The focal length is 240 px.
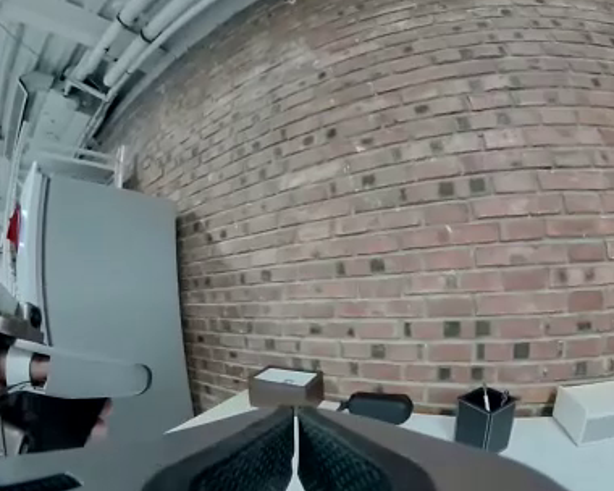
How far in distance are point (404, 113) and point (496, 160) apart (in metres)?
0.275

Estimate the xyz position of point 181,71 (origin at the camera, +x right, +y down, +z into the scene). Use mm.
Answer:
(-687, -1016, 1186)

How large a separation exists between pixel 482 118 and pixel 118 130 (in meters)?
2.174

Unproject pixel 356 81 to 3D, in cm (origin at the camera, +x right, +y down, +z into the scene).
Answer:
(15.6, -52.4, 72.0)

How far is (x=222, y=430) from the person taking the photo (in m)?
0.073

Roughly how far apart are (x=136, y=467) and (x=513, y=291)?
0.704m

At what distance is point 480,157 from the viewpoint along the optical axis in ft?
1.806

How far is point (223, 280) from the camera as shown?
2.890ft

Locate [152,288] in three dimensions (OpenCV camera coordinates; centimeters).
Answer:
(-56.7, 14.2, 79.1)

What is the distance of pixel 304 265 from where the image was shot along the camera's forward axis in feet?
2.416

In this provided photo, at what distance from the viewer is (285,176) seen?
79.7 cm

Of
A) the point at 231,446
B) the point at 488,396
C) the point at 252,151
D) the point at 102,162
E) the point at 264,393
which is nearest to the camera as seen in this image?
the point at 231,446

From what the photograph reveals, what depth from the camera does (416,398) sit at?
0.547 m

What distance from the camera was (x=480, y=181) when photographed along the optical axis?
547 millimetres

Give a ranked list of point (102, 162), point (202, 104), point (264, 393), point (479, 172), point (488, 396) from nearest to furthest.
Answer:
1. point (488, 396)
2. point (479, 172)
3. point (264, 393)
4. point (202, 104)
5. point (102, 162)

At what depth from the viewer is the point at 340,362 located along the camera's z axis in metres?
0.653

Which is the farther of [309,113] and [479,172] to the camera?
[309,113]

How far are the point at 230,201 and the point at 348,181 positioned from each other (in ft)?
1.475

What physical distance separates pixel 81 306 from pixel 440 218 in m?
1.036

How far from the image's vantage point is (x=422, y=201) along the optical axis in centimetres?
60.7

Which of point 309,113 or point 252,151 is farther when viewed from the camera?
point 252,151

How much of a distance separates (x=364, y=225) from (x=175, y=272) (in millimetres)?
739

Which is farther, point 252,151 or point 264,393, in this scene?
point 252,151
